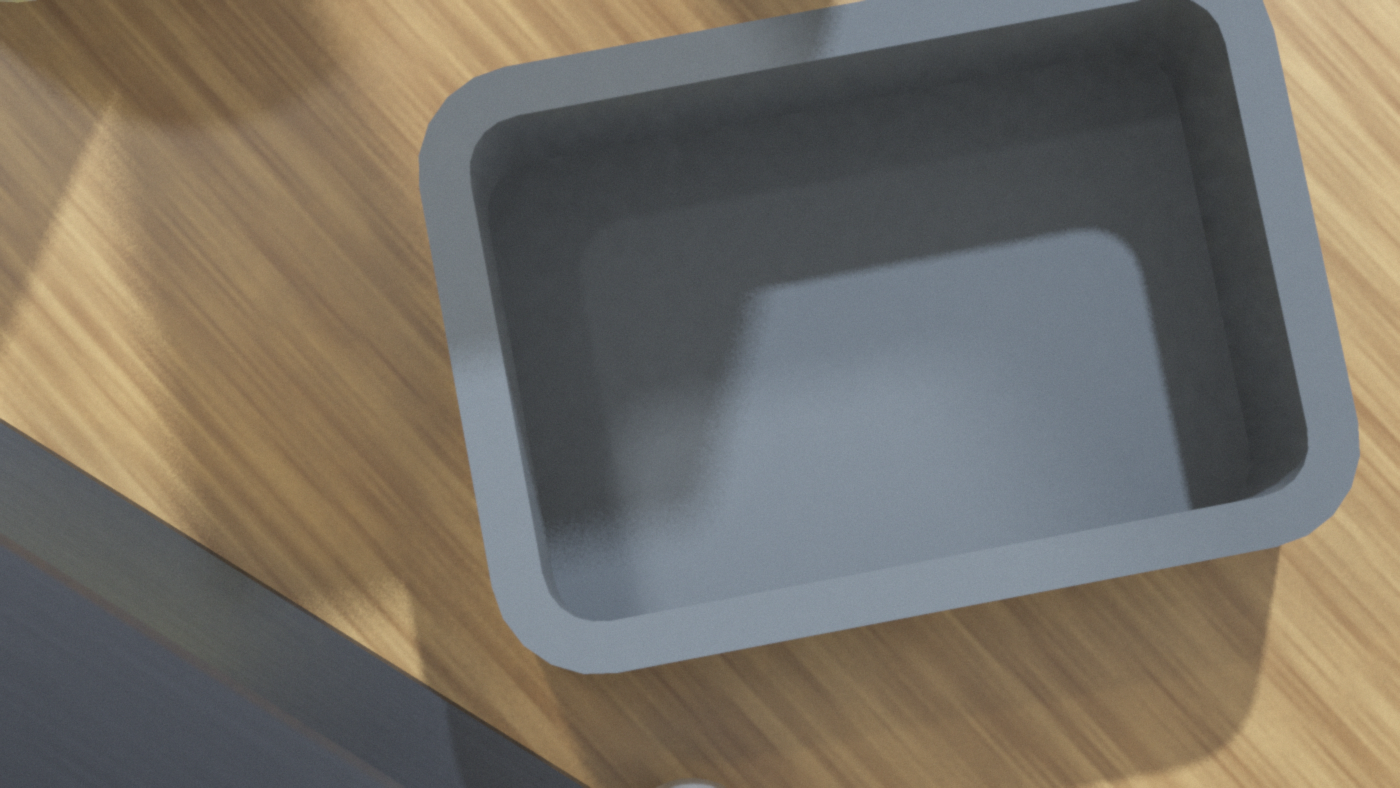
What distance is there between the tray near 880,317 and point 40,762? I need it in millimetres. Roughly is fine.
Approximately 179 mm.
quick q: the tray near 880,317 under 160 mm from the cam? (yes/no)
no
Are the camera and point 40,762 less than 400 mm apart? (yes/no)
yes
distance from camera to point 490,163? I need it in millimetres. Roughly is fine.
Roughly 369 mm from the viewpoint.
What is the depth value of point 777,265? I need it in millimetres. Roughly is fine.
It's roughly 384 mm from the lens.
